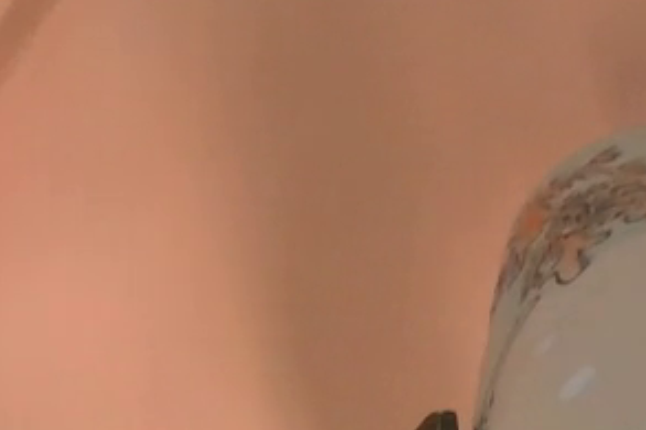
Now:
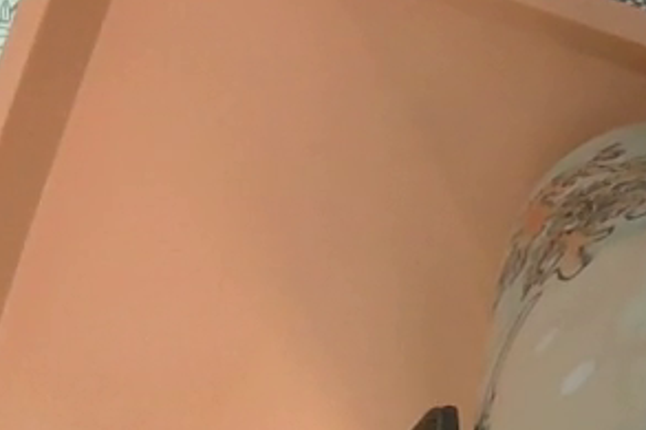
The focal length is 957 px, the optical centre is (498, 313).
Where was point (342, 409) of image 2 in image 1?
[411, 62]
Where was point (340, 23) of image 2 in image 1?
out of view
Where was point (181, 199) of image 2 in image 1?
out of view
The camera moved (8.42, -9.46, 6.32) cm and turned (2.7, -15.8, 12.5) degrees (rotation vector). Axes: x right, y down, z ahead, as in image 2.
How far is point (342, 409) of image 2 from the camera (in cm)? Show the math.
In image 1: (411, 62)
Lens distortion: small
Corrected for the turn = (411, 62) rotated by (-2.7, 15.8, -12.5) degrees = (627, 104)
Disparity in y = 104 - 409 = -305 px
Pixels from centre = 104 - 313 = -209 px
Depth = (focal length * move down - pixels from centre * move ahead) / disparity = (957 * (-9.46) - (-209) * 6.32) / (-305) = (-9053.22 - (-1320.88)) / (-305) = -7732.34 / (-305) = 25.4 cm
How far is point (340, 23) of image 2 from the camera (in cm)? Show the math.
In image 1: out of view, so can't triangulate
Estimated depth ≈ 24.4 cm
